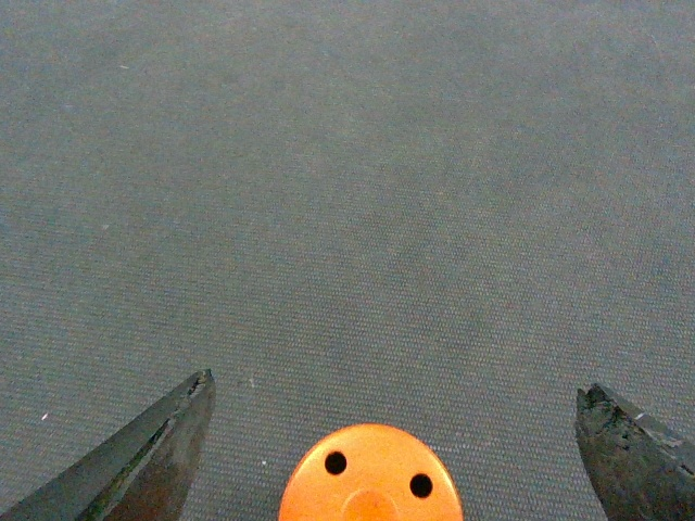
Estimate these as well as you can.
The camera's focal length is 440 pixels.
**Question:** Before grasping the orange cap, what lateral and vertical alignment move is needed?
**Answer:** Left 0.5 cm, down 2.6 cm.

